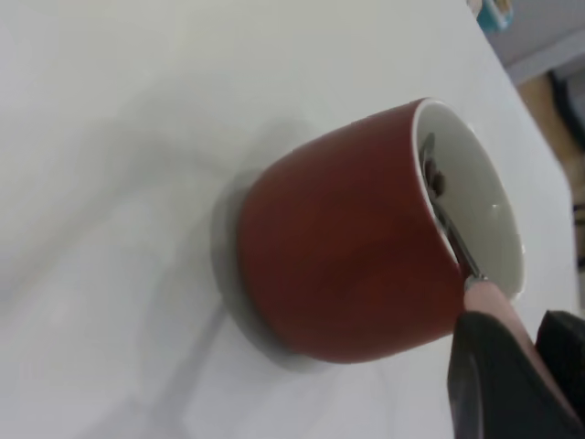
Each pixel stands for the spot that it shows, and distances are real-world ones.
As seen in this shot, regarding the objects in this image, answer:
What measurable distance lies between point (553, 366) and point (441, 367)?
0.751ft

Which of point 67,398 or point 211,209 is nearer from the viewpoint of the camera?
point 67,398

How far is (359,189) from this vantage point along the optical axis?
0.187 metres

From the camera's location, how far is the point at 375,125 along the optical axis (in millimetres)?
196

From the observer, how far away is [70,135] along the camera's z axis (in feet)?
0.629

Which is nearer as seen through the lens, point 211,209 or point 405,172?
point 405,172

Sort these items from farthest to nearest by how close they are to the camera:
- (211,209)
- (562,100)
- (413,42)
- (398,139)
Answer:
(562,100)
(413,42)
(211,209)
(398,139)

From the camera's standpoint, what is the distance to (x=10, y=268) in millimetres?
162

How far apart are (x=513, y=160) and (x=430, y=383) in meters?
0.351

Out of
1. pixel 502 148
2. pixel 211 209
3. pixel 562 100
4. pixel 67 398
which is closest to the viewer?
pixel 67 398

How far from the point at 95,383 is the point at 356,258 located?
3.54 inches

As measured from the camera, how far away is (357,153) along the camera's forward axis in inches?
7.55

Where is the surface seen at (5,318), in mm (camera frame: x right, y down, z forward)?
(-81, 26, 157)

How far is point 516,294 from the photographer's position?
203mm

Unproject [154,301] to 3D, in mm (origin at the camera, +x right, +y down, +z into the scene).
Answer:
(-50, 26, 195)

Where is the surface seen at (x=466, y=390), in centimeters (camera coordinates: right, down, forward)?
(3.4, 3.4, 11.5)

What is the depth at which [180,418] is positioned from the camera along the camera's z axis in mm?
187

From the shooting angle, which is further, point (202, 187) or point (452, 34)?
point (452, 34)

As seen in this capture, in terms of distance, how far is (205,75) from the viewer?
25.5 cm

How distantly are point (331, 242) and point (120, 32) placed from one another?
0.121 metres

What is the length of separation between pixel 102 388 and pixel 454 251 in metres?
0.115

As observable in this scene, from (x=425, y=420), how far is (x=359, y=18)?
278mm

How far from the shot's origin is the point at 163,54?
239mm
